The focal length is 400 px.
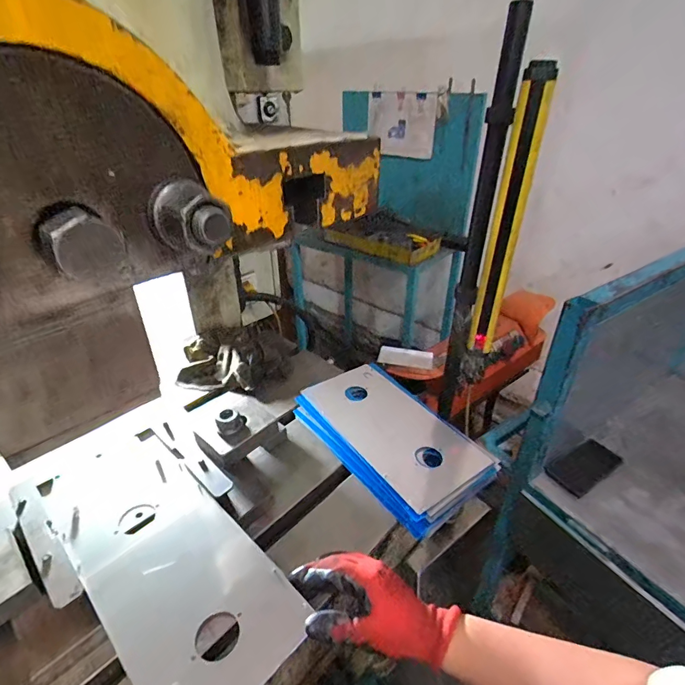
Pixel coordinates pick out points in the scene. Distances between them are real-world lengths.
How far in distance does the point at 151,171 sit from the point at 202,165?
0.097 ft

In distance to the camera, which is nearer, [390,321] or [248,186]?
[248,186]

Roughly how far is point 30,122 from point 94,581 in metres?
0.422

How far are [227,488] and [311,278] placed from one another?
7.224ft

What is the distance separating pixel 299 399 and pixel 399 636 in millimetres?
382

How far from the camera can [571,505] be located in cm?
77.9

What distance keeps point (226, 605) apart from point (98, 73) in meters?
0.430

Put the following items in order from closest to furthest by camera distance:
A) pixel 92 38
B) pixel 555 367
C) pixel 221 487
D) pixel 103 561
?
pixel 92 38
pixel 103 561
pixel 221 487
pixel 555 367

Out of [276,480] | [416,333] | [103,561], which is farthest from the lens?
[416,333]

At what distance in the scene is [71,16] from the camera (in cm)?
16.5

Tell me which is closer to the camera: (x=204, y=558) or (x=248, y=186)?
(x=248, y=186)

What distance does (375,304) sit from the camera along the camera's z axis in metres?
2.240

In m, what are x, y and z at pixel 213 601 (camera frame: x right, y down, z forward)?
(-0.126, 0.253, 0.393)

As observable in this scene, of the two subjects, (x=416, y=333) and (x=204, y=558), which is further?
(x=416, y=333)

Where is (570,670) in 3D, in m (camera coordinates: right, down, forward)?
(0.205, 0.295, 0.362)

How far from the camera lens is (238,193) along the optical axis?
251 millimetres

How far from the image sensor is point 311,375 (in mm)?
811

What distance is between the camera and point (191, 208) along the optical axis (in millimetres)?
200

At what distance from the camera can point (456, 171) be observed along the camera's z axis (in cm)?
150.0

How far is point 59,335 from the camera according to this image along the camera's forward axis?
378 millimetres

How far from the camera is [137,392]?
1.498ft

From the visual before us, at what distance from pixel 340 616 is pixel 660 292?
856 mm

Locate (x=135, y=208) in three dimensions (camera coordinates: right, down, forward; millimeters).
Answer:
(-108, -70, 210)
